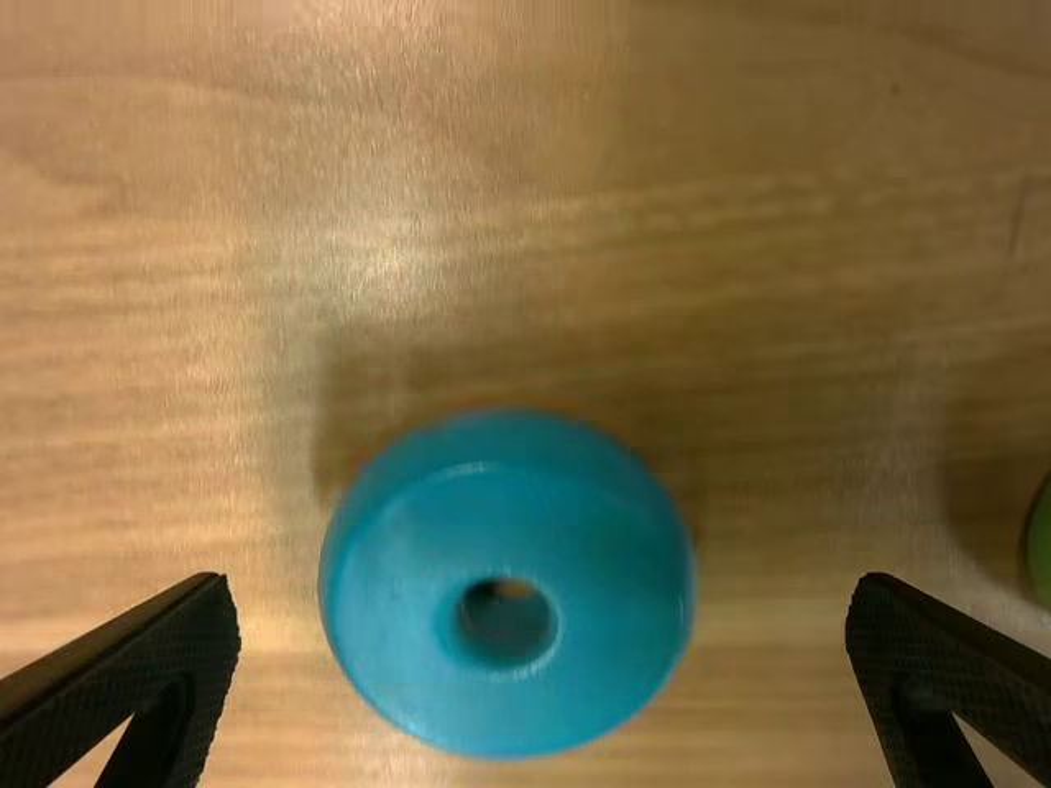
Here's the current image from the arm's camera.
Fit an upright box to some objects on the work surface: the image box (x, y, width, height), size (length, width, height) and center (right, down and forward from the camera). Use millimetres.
- blue wooden ring: [319, 412, 377, 346]; [58, 57, 20]; [-3, 30, 110] mm

